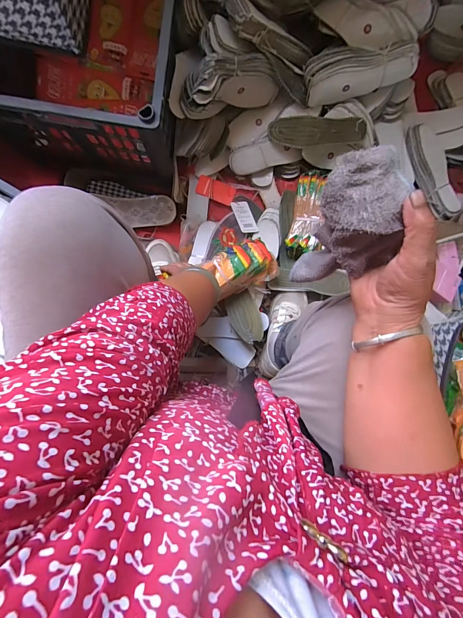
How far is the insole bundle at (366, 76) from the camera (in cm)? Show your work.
Edges: (303, 80), (417, 63)
Real size ≈ 25.5 cm
Size in pixels = √((417 - 303)² + (80 - 63)²) = 115 px
Focal length ≈ 310 px
Depth = focal length × real size / size in pixels = 310 × 25.5 / 115 = 68.7 cm
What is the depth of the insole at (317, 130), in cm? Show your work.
Edges: (268, 132), (365, 132)
Real size ≈ 22.5 cm
Size in pixels = 365 - 268 = 97 px
Depth = focal length × real size / size in pixels = 310 × 22.5 / 97 = 71.9 cm
